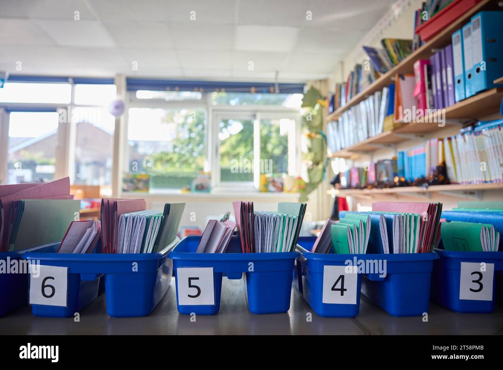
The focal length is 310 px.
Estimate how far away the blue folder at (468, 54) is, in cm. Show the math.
Edges: (466, 23), (470, 96)
Physical size ≈ 37.6 cm
Size in the image = sqrt((470 - 466)^2 + (96 - 23)^2) = 73 px
Depth = focal length * physical size / size in the image = 310 * 37.6 / 73 = 159.7 cm
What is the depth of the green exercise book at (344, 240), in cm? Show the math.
Edges: (342, 223), (342, 254)
Physical size ≈ 7.3 cm
Size in the image = 254 - 223 = 31 px
Depth = focal length * physical size / size in the image = 310 * 7.3 / 31 = 73.0 cm
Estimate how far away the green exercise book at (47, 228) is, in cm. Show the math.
Edges: (12, 219), (79, 219)
Physical size ≈ 18.2 cm
Size in the image = 79 - 12 = 67 px
Depth = focal length * physical size / size in the image = 310 * 18.2 / 67 = 84.2 cm
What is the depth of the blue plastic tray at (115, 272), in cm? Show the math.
Edges: (28, 283), (172, 276)
Physical size ≈ 32.6 cm
Size in the image = sqrt((172 - 28)^2 + (283 - 276)^2) = 144 px
Depth = focal length * physical size / size in the image = 310 * 32.6 / 144 = 70.2 cm
